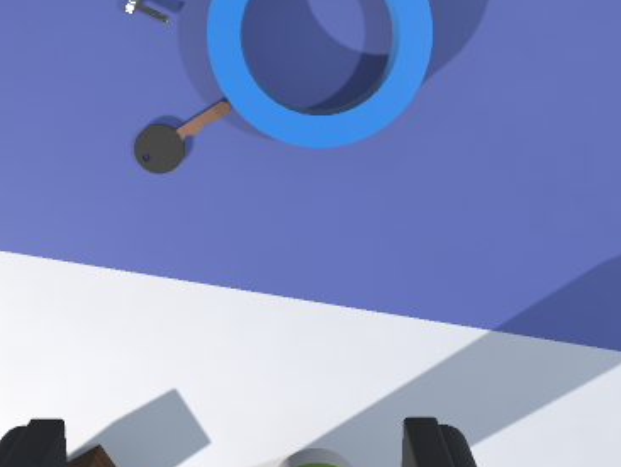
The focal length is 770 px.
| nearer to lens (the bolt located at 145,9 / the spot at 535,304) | the bolt located at 145,9 |
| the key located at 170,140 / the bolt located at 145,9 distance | 6.6 centimeters |
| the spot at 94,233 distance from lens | 40.8 centimeters |
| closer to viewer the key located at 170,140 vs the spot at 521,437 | the key located at 170,140 |
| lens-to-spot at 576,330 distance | 43.5 centimeters |
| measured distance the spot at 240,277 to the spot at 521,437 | 18.7 centimeters |
